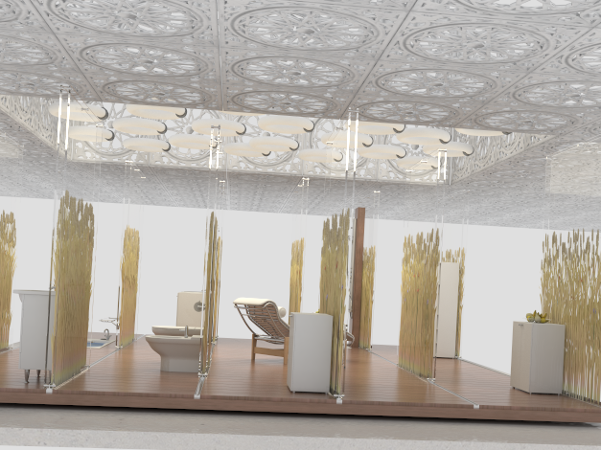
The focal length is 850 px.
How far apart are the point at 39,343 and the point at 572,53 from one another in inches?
201

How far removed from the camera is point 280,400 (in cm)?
740

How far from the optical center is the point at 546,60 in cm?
649

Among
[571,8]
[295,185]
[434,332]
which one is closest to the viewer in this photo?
[571,8]

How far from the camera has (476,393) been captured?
8.46 metres

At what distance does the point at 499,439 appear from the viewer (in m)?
6.69

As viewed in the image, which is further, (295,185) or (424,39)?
(295,185)

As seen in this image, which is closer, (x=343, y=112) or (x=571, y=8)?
(x=571, y=8)

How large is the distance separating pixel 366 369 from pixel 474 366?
6.62ft

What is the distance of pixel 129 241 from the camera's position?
39.5 feet

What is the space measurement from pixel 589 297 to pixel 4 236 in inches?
263

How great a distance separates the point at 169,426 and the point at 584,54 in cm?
423

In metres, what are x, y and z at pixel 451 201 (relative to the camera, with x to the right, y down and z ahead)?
(2.45, -0.38, 13.73)

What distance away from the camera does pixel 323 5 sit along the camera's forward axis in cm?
554

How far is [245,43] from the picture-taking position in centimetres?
651

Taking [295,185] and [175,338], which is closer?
[175,338]

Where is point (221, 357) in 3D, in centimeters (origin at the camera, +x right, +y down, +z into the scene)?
(-104, 175, 1115)

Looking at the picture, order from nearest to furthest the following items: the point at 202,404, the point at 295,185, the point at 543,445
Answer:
1. the point at 543,445
2. the point at 202,404
3. the point at 295,185

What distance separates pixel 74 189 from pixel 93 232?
1211mm

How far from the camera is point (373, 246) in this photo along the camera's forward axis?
1401cm

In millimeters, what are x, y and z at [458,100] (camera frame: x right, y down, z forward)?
(1469, -1157, 7931)

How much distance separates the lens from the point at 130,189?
11.9m

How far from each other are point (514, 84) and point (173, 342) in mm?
4420
